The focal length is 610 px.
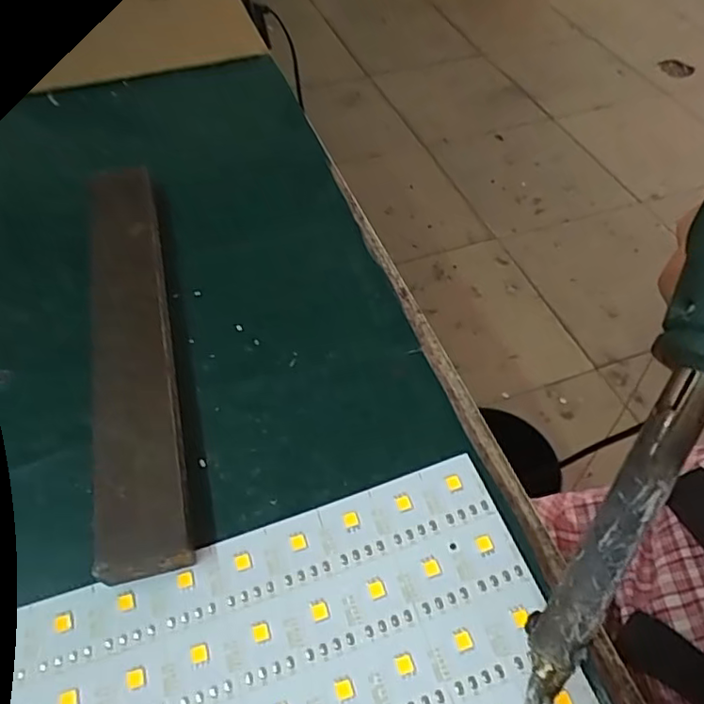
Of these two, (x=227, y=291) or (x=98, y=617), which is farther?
(x=227, y=291)

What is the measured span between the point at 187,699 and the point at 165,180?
0.25 m

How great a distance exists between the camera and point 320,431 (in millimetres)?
238

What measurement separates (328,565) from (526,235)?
1.47 meters

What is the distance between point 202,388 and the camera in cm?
24.6

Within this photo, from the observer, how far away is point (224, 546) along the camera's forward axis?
0.21m

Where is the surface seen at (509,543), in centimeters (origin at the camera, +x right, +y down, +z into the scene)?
(5.2, 6.4, 20.3)

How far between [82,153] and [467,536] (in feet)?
0.95

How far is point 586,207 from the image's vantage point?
166.2cm

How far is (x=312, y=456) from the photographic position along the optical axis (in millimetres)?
231

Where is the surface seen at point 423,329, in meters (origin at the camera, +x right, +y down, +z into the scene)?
(0.034, -0.011, 0.292)

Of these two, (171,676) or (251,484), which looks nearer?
(171,676)

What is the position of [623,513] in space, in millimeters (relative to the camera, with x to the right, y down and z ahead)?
(68, 40, 152)

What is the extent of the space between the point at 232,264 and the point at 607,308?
1.26 m

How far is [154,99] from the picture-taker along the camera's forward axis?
0.37m

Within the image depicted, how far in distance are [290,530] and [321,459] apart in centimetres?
3.0

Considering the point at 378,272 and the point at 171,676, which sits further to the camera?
the point at 378,272

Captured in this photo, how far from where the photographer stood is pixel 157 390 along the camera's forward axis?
0.763ft

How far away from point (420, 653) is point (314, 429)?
88 millimetres

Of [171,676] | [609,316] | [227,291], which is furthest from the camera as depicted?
[609,316]

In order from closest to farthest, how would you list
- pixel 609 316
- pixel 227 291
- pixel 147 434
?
pixel 147 434 < pixel 227 291 < pixel 609 316

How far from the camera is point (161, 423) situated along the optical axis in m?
0.22

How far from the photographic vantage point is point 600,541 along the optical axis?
0.499 feet
